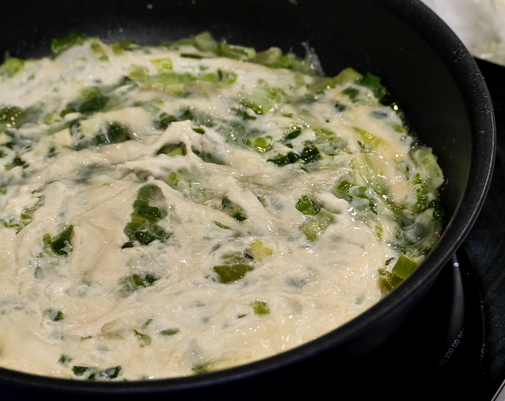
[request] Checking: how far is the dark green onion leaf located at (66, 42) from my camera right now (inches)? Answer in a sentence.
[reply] The camera sees the dark green onion leaf located at (66, 42) at a depth of 17.7in.
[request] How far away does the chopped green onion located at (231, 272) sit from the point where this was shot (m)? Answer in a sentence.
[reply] Relative to the camera, the chopped green onion located at (231, 272) sits at a depth of 0.333m.
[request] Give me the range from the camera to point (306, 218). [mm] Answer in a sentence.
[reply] The z-distance from the camera to point (306, 218) is 355mm.
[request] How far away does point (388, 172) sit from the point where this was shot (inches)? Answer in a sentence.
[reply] Along the camera's viewing axis, point (388, 172) is 14.9in out.
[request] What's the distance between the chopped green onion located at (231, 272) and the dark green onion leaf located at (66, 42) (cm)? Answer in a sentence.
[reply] The 3D distance between the chopped green onion located at (231, 272) and the dark green onion leaf located at (66, 42) comes to 20.3cm.
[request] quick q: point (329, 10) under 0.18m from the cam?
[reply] No
